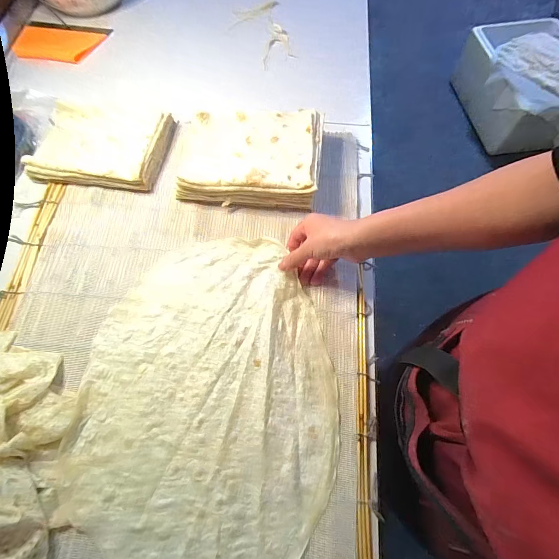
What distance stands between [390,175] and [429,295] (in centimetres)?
75.2

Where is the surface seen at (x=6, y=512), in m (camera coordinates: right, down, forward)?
(-0.286, 0.244, 0.355)

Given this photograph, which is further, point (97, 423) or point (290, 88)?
point (290, 88)

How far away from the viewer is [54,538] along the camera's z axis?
1.265ft

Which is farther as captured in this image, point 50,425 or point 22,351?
point 22,351

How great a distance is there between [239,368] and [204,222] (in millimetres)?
243

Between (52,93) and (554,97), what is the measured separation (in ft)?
6.502

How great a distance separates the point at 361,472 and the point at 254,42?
87.5 centimetres

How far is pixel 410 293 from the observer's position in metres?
1.431

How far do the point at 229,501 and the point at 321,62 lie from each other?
838 mm

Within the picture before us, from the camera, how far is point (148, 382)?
45.2cm

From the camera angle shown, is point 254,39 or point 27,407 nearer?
point 27,407

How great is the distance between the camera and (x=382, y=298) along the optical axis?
1.451 m

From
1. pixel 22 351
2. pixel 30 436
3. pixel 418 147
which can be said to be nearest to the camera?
pixel 30 436

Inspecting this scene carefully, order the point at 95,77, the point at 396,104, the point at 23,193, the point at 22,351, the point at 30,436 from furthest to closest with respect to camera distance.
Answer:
the point at 396,104 > the point at 95,77 > the point at 23,193 > the point at 22,351 > the point at 30,436

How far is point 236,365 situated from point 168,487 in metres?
0.161

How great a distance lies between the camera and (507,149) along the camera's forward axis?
1.782 m

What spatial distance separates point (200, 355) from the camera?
46.5cm

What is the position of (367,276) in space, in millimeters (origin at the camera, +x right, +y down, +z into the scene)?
(138, -5, 530)

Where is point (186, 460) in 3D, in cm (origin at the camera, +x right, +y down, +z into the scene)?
(-11.4, 22.2, 41.7)

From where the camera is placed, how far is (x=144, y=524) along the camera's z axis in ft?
1.285

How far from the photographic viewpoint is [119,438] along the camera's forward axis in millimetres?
426

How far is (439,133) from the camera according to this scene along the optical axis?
1861 millimetres
